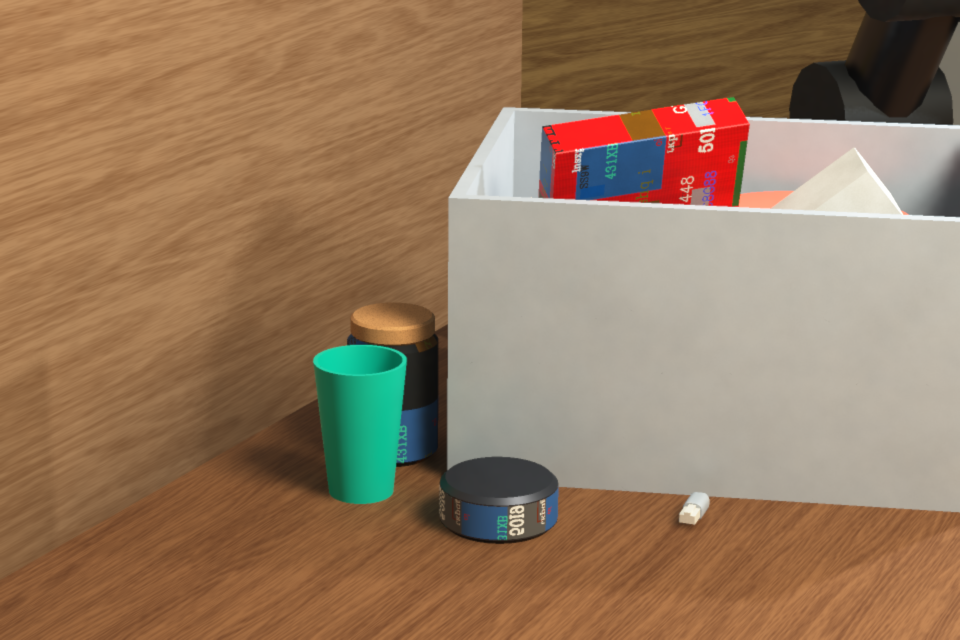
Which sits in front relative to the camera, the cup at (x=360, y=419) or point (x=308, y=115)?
cup at (x=360, y=419)
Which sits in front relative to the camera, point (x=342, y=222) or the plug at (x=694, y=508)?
plug at (x=694, y=508)
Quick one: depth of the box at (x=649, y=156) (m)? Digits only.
1.65
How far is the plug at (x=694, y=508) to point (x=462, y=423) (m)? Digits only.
0.19
